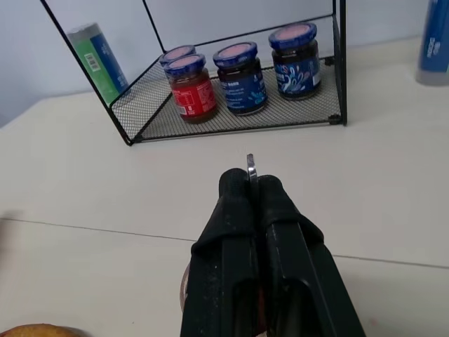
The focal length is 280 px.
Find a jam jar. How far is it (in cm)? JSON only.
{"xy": [293, 43], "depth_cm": 32.2}
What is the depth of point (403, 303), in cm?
16.1
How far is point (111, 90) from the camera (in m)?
0.518
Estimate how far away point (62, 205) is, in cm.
33.7
